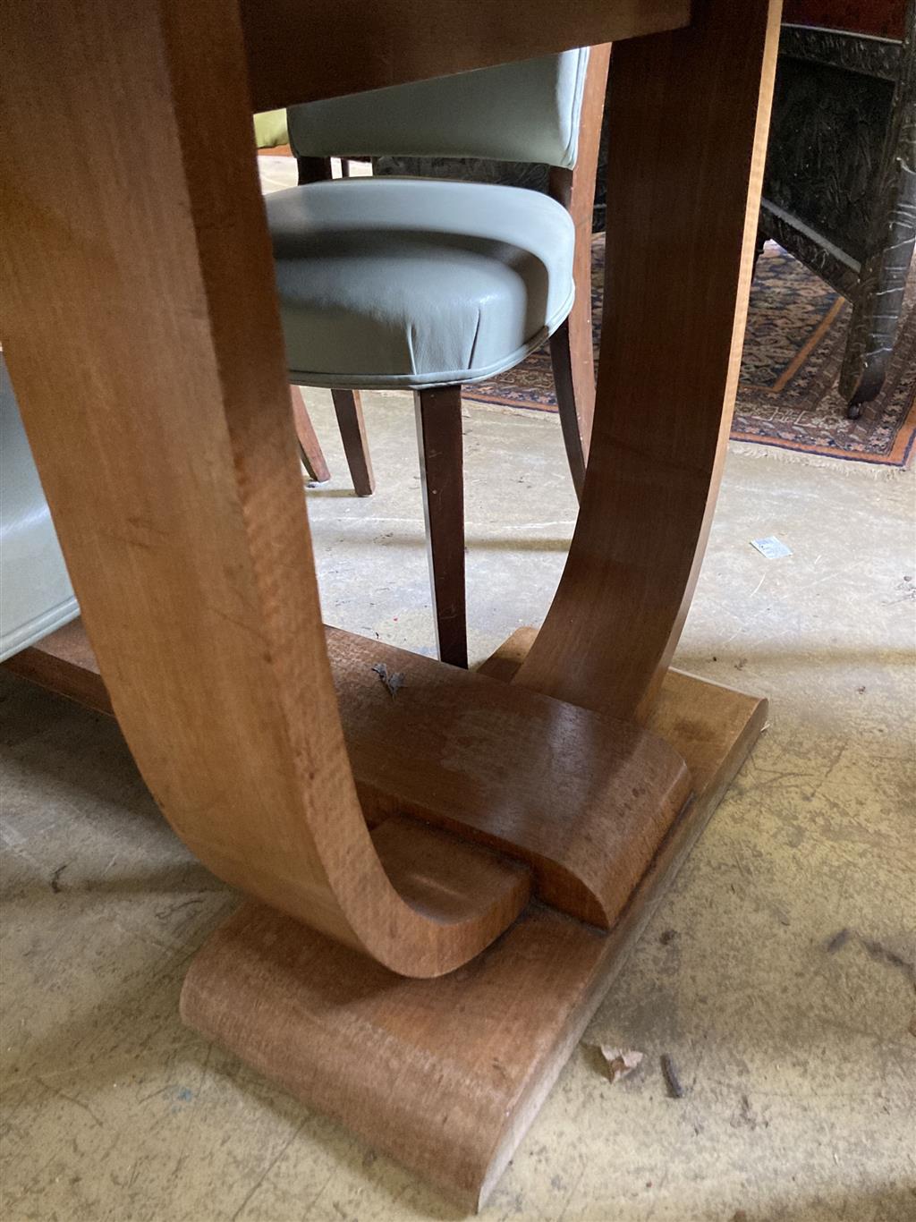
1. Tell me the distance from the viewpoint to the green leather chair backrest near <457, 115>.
Approximately 201 cm.
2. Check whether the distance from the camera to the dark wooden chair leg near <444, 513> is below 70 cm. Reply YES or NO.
NO
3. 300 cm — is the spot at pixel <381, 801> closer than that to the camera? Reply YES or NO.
YES
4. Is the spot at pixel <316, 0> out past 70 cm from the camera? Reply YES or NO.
YES
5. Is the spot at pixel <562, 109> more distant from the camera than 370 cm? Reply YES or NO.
NO
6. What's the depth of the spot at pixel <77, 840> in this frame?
That's 173 cm.
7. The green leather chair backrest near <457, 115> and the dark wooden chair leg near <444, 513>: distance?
About 64 cm apart.
